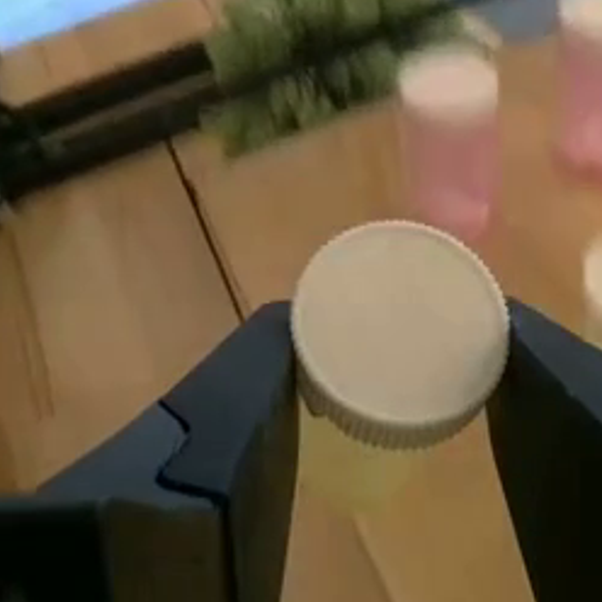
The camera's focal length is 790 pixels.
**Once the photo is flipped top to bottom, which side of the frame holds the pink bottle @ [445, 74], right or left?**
right

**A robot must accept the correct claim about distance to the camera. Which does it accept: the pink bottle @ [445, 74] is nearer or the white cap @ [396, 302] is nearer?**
the white cap is nearer

